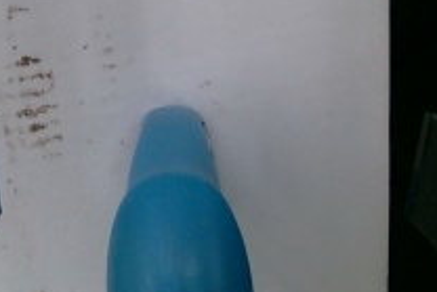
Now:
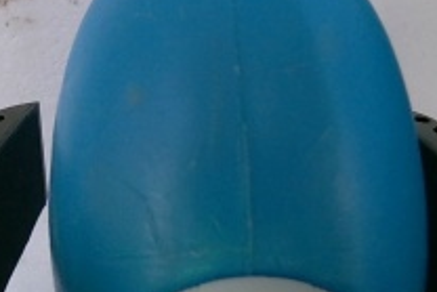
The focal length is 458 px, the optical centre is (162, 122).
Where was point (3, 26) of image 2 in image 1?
[41, 158]
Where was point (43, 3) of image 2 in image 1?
[68, 143]
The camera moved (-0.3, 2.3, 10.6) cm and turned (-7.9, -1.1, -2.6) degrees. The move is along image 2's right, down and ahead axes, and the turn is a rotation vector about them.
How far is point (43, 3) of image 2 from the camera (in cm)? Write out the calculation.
Same point in image 1: (68, 143)
Lens distortion: small
With the camera's turn undone = (68, 143) rotated by (7.9, 1.1, 2.6) degrees = (77, 76)
Shift in y = 76 − 3 = 73 px
Pixels from centre = 76 − 122 = -46 px
Depth = (focal length × move down − pixels from centre × move ahead) / shift = (458 × 2.3 − (-46) × 10.6) / 73 = (1053.4 − (-487.6)) / 73 = 1541 / 73 = 21.1 cm
